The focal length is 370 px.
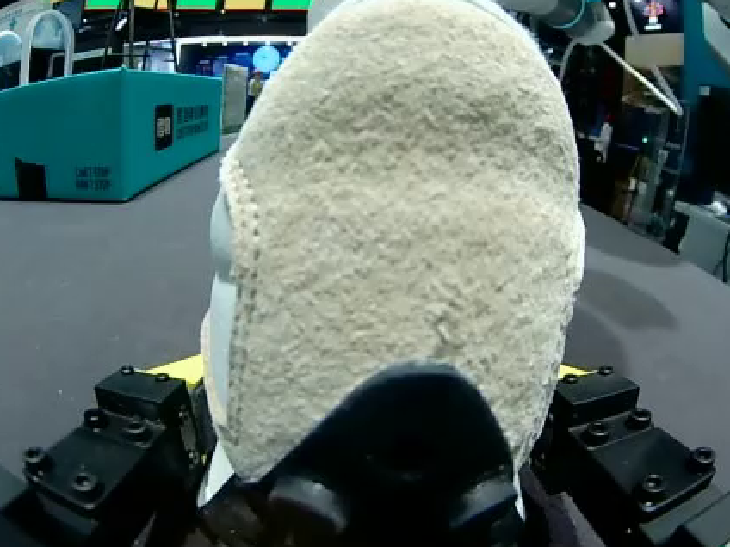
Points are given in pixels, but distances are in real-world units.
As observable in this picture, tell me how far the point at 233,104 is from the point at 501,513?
21.424 ft

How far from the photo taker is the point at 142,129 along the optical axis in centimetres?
32.6

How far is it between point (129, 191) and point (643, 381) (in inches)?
17.80

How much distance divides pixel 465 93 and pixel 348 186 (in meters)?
0.02

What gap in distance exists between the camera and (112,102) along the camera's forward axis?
269 mm

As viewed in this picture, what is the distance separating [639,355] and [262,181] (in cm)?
20.7

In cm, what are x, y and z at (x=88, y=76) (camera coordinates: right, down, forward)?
(-28.7, -18.5, 24.9)

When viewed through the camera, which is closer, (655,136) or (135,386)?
(135,386)

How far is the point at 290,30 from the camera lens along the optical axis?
5072mm

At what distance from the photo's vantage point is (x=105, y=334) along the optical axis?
0.14m

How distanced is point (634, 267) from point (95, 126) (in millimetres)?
550

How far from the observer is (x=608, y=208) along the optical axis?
8.863 ft

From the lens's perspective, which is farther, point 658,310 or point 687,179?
point 687,179

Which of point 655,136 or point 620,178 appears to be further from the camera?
point 620,178

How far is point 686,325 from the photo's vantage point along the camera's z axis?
18.1 cm

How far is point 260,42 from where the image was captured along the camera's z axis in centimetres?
507.1

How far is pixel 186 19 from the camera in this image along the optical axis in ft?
14.76

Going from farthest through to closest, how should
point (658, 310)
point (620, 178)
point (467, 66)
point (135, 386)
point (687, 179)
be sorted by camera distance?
point (620, 178), point (687, 179), point (658, 310), point (135, 386), point (467, 66)

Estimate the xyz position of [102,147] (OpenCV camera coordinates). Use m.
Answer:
(-0.274, -0.118, 0.288)

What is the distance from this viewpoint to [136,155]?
1.067 feet

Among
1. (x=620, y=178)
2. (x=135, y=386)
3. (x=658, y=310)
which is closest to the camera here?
(x=135, y=386)

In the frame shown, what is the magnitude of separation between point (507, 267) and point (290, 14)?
666.4cm

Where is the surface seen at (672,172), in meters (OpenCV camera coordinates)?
(1.780, -0.514, 1.492)
